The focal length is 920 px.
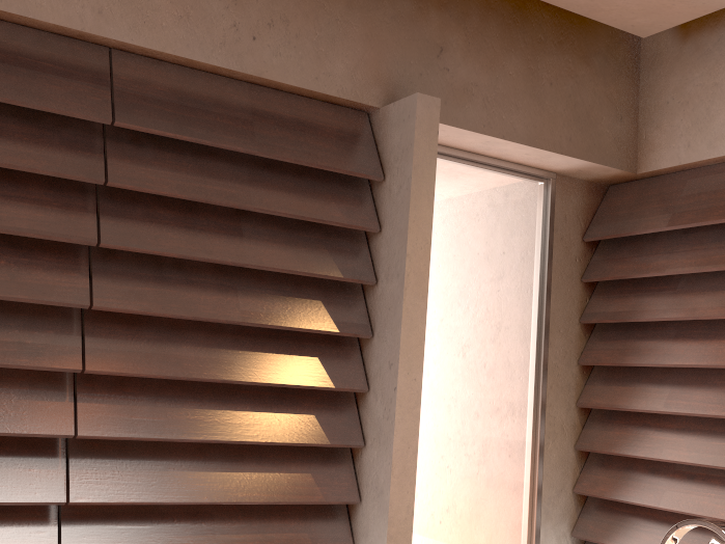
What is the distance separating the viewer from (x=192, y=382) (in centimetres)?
301

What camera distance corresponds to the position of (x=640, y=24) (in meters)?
3.68

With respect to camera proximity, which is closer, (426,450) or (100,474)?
(100,474)

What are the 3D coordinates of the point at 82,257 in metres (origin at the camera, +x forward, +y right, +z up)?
(2.84, -0.86, 0.04)

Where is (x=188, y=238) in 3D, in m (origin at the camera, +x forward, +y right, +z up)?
(2.96, -0.56, 0.11)

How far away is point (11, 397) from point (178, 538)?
2.21ft

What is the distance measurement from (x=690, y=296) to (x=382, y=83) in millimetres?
1525

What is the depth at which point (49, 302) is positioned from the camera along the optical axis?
8.89 ft

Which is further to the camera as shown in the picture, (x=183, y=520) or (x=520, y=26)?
(x=520, y=26)

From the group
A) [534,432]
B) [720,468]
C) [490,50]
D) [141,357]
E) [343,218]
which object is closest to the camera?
[141,357]

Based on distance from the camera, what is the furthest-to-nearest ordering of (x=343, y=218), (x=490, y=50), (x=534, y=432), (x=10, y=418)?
(x=534, y=432), (x=490, y=50), (x=343, y=218), (x=10, y=418)

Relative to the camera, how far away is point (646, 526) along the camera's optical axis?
3.78 meters

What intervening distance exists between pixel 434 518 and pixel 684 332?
4.19ft

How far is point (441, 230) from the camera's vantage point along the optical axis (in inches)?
153

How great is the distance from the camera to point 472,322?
3925 millimetres

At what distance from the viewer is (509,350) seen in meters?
4.02

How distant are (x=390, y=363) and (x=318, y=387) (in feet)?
0.84

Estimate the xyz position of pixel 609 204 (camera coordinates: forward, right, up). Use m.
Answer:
(4.25, 1.15, 0.32)

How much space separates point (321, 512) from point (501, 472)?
106 cm

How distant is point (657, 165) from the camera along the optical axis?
400cm

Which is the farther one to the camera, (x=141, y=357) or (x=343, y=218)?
(x=343, y=218)

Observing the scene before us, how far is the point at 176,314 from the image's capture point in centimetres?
289

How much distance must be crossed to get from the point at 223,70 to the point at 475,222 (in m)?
1.36
